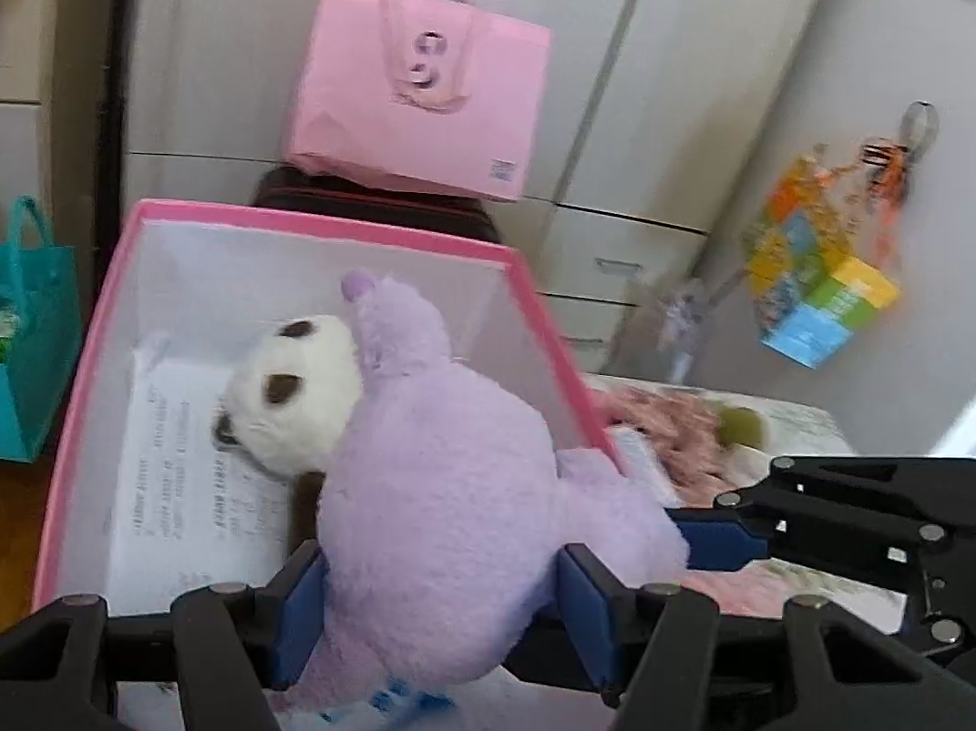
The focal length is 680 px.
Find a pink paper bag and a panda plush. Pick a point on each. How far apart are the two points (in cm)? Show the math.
Pink paper bag: pixel (419, 94), depth ~ 82.1 cm
Panda plush: pixel (287, 401), depth ~ 30.4 cm
Offset in the image plane ~ 39.8 cm
Depth offset = 82.1 - 30.4 = 51.7 cm
Straight-line distance = sqrt(offset in the image plane**2 + depth offset**2) = sqrt(39.8**2 + 51.7**2) = 65.2 cm
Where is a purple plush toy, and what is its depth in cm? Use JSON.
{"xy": [449, 500], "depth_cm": 13.3}
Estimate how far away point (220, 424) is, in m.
0.33
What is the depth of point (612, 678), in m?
0.10
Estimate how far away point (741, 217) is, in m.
1.15
